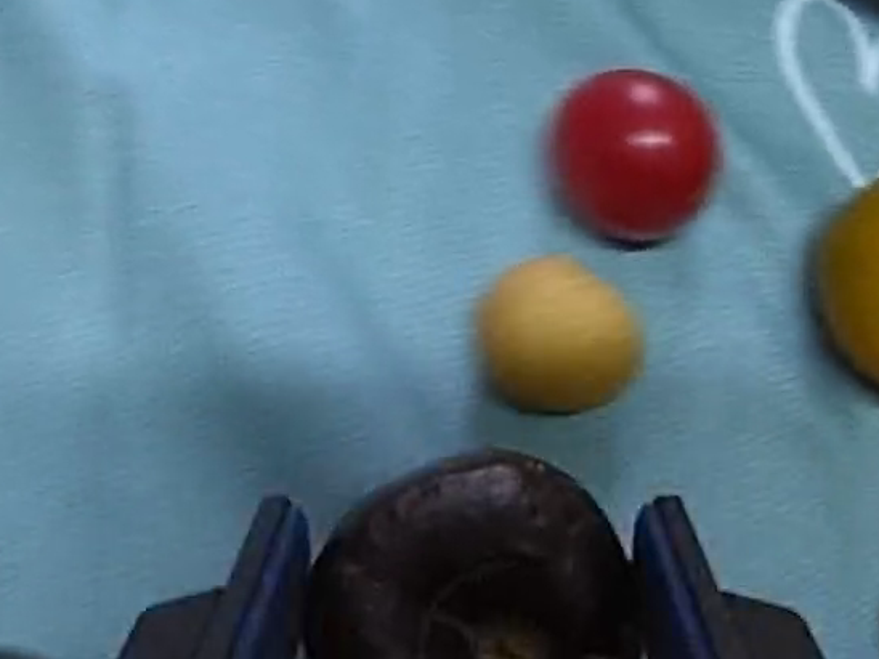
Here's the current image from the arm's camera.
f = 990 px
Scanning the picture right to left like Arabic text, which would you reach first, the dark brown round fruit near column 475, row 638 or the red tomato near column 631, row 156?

the red tomato

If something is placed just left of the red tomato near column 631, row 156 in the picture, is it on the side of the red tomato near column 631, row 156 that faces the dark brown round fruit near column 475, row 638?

yes

